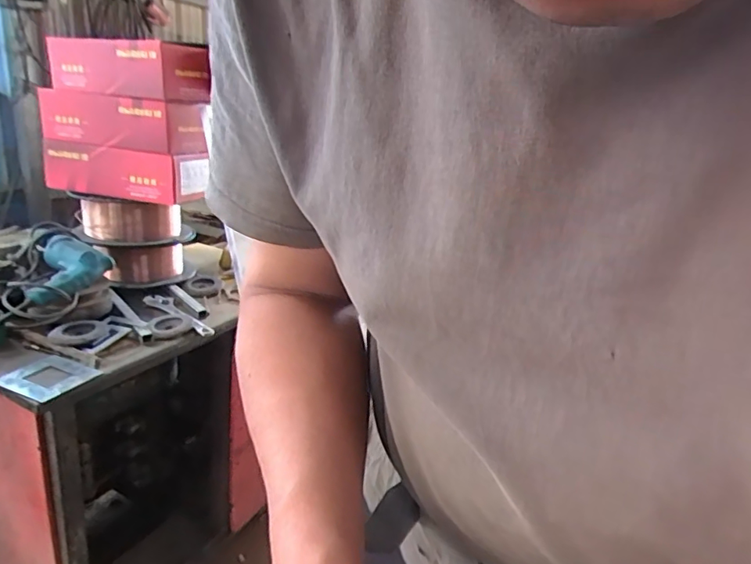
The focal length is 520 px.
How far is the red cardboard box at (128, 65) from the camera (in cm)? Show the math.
Endpoints: (48, 59), (210, 75)
Physical span ≈ 35.7 cm
Span in the image = √((210 - 48)² + (75 - 59)²) = 163 px
Depth = focal length × physical span / span in the image = 520 × 35.7 / 163 = 113.9 cm
